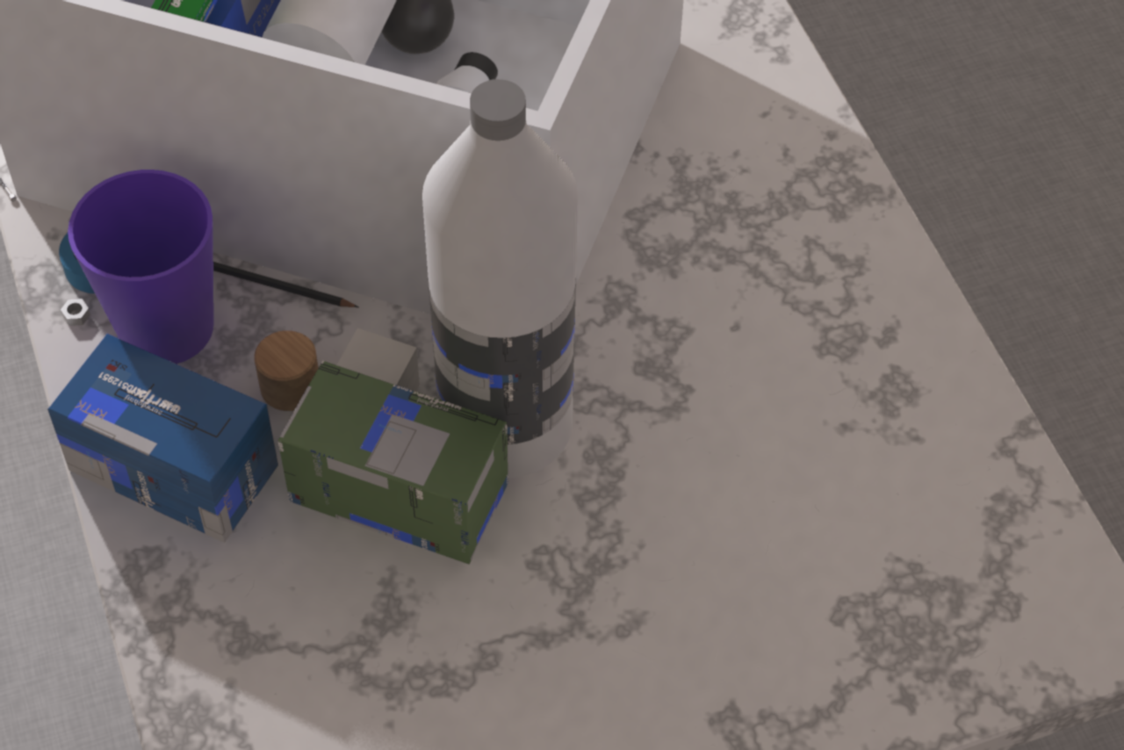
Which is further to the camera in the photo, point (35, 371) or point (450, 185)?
point (35, 371)

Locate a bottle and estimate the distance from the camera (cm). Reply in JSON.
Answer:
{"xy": [504, 277], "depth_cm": 115.5}

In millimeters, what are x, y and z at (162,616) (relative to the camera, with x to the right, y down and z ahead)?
(-246, 149, 1270)

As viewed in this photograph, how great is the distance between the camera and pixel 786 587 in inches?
50.64

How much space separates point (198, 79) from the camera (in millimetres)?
1283

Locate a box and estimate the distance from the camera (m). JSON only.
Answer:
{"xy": [395, 461], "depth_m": 1.250}

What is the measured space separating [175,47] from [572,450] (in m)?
0.36

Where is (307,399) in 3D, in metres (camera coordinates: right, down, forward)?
(-0.157, 0.015, 1.275)

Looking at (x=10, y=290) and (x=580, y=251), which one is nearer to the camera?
(x=580, y=251)

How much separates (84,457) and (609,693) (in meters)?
0.36

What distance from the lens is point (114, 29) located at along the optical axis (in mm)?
1272

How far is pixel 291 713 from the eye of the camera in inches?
48.58

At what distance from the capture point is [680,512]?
1317 mm

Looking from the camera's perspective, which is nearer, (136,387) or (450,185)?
(450,185)

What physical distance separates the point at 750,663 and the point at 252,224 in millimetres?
448

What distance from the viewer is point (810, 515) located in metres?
1.32

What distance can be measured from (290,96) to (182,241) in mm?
159

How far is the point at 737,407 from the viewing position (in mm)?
1363

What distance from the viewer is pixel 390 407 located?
1272 millimetres
